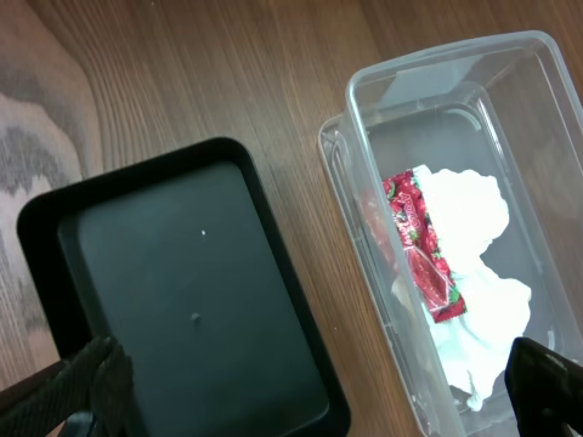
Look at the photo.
Operator: A hand reaching in from which edge of the photo is more likely to knock the red wrapper, left or right?
A: right
B: left
Robot: A: right
Operator: A puck slides from the red wrapper horizontally toward the left border of the image. Will it go over the image's central vertical line?
A: no
B: yes
Robot: B: yes
